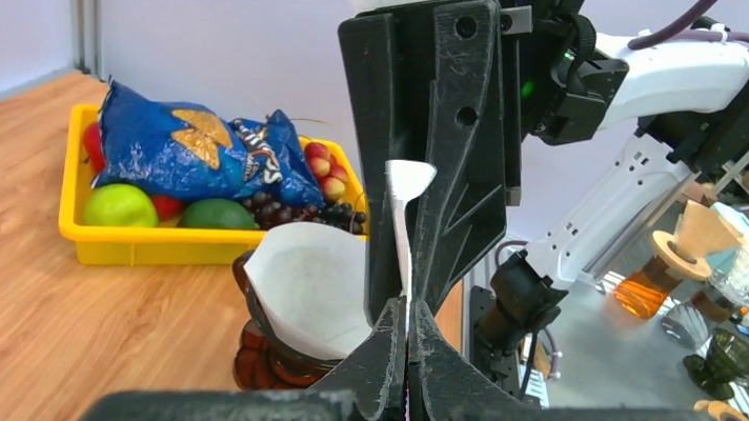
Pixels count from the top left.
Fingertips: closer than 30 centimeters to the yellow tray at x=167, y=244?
no
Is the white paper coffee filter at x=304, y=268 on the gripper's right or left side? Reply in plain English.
To center on the white paper coffee filter at x=304, y=268, the arm must translate left.
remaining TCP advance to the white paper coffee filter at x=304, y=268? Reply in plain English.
Counting only the direction the gripper points, the white paper coffee filter at x=304, y=268 is ahead of the jaw tips by 106 millimeters.
